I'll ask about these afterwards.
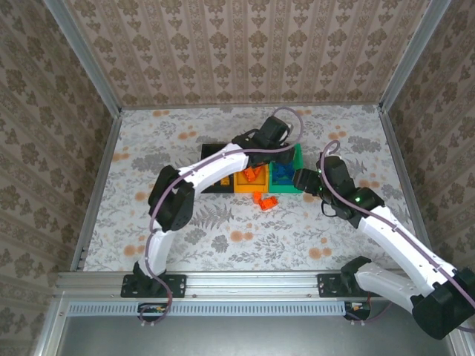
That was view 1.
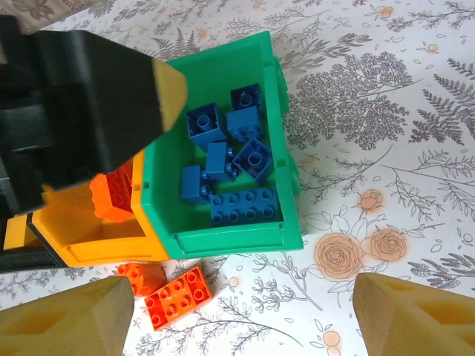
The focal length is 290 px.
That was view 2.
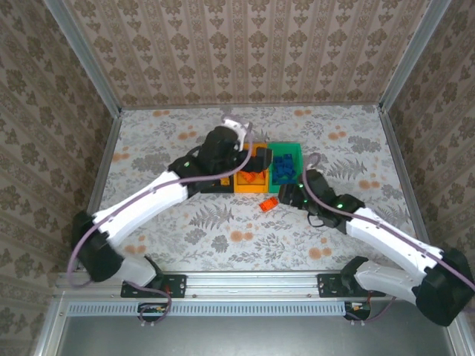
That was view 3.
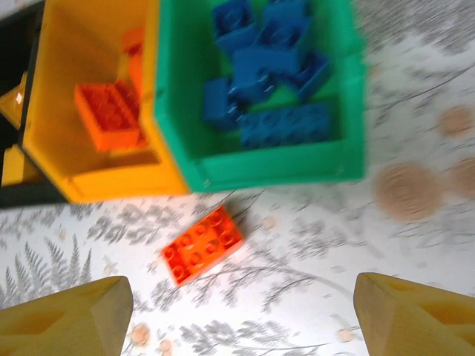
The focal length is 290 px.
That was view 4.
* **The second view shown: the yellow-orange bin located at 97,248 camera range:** 28 centimeters
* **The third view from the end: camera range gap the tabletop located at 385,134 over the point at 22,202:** 17 centimeters
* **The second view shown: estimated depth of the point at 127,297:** 9 centimeters
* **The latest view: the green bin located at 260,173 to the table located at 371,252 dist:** 9 centimeters
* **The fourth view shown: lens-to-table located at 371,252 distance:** 19 centimeters
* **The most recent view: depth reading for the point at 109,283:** 8 centimeters
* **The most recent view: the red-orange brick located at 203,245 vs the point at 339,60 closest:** the point at 339,60
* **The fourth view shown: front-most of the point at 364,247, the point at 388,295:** the point at 388,295
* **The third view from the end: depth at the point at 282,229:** 22 centimeters
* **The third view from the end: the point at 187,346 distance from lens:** 27 centimeters
